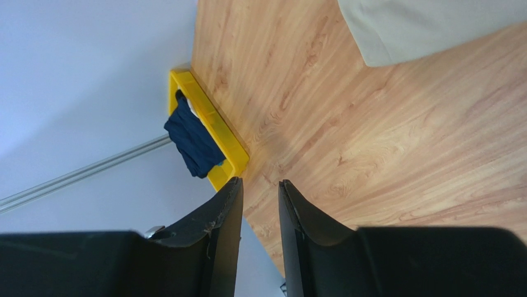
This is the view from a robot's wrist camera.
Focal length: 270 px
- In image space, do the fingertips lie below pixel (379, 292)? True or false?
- false
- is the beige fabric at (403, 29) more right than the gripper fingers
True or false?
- true
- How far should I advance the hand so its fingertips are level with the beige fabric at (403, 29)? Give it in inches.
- about 7 in
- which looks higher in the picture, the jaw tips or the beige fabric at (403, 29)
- the beige fabric at (403, 29)
